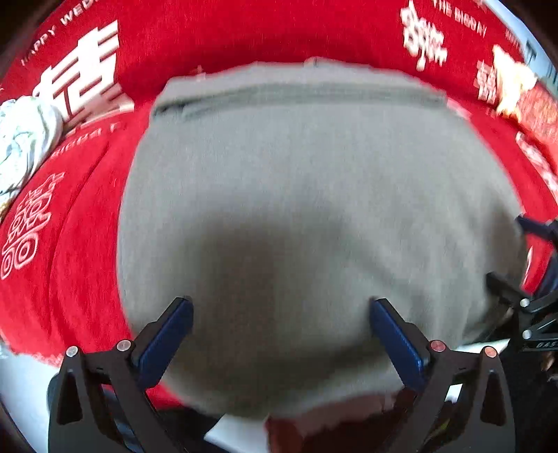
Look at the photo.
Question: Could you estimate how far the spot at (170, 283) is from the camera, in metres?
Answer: 0.108m

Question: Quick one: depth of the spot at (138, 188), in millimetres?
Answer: 135mm

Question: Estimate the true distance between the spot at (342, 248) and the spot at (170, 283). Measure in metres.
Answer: 0.099m

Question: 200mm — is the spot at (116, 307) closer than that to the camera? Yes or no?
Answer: yes

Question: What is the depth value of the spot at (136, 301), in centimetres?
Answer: 10.3cm

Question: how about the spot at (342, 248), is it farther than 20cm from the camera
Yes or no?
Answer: no

